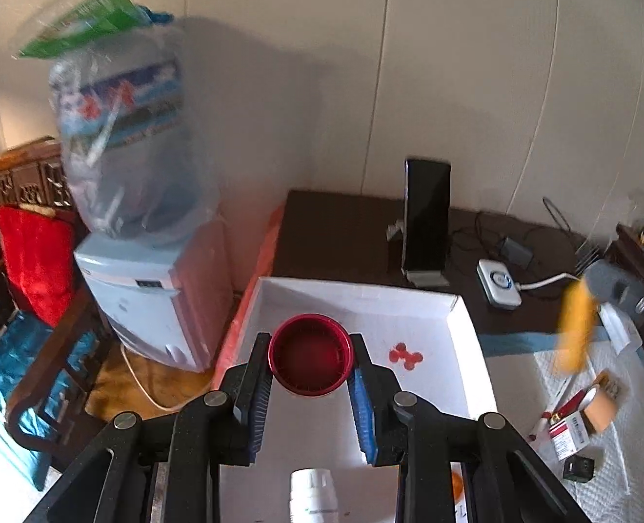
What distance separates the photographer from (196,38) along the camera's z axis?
1.443 feet

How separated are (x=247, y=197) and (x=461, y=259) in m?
0.476

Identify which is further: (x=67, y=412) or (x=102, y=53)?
(x=67, y=412)

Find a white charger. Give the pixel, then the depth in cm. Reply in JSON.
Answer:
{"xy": [499, 288], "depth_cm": 40.3}

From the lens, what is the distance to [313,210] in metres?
0.549

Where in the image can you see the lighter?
[577,330]

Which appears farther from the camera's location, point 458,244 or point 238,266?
point 238,266

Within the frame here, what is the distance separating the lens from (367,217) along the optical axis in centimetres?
54.8

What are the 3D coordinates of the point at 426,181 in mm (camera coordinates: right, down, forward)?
(145, -112, 393)

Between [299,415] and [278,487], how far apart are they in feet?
0.241

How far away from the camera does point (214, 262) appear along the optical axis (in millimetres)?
656

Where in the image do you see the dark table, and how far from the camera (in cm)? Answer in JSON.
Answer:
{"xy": [341, 237], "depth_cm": 49.1}

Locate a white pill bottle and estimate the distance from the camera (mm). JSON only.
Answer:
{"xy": [314, 505], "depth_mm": 165}

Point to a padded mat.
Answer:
(604,466)

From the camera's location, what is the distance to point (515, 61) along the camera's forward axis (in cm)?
43.0

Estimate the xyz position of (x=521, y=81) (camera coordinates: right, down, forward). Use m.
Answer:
(0.434, -0.392, 0.456)

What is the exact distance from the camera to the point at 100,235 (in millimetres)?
439

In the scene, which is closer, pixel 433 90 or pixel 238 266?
pixel 433 90

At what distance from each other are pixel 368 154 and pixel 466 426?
60.3 cm

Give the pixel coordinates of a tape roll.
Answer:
(599, 410)

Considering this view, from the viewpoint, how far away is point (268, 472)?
0.685ft

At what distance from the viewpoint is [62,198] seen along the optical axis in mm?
571

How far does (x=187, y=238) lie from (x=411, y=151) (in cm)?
48.4
